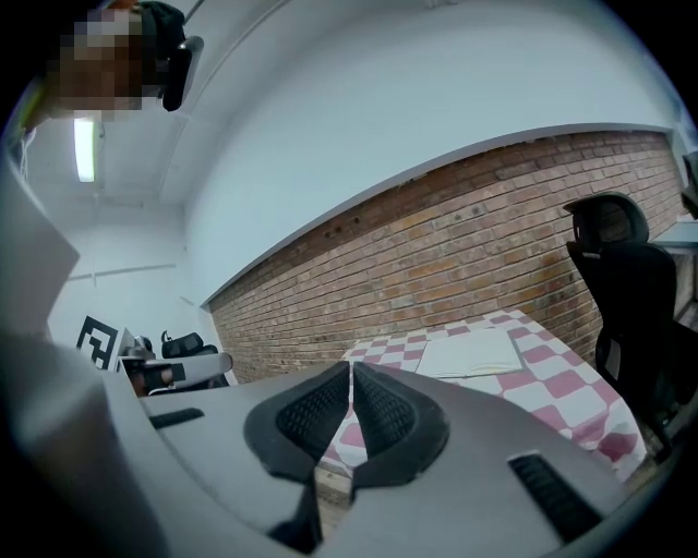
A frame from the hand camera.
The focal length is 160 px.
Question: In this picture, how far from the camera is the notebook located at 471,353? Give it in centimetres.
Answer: It's 40.8 cm away.

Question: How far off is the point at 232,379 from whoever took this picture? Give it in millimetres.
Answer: Roughly 1866 mm from the viewpoint.

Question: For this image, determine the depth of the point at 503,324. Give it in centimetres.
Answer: It's 46.8 cm away.

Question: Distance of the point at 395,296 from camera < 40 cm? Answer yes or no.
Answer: no

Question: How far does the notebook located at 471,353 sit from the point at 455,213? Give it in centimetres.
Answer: Around 55.7 cm.

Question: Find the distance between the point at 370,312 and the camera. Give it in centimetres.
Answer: Around 84.5 cm.

